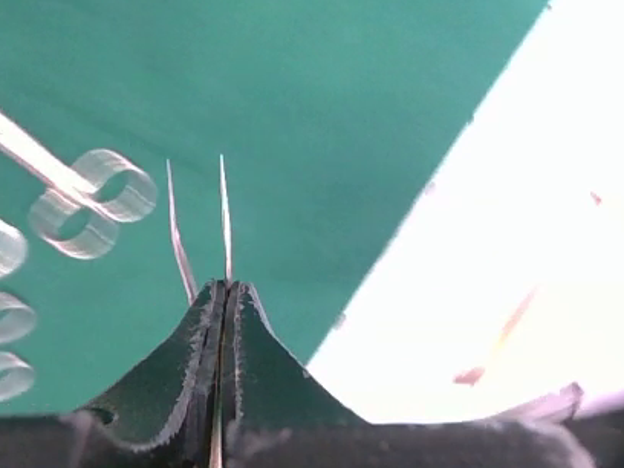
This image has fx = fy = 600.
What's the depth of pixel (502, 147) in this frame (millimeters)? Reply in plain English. The depth of pixel (502, 147) is 423mm.
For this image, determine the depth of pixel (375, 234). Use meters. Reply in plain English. Pixel (375, 234) lies at roughly 0.385m from the camera.
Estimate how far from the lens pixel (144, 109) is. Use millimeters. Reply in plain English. The z-distance from the camera to pixel (144, 109) is 237mm.
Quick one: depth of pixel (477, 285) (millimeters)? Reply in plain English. The estimated depth of pixel (477, 285) from the camera is 514mm.
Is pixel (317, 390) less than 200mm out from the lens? yep
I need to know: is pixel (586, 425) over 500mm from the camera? nope
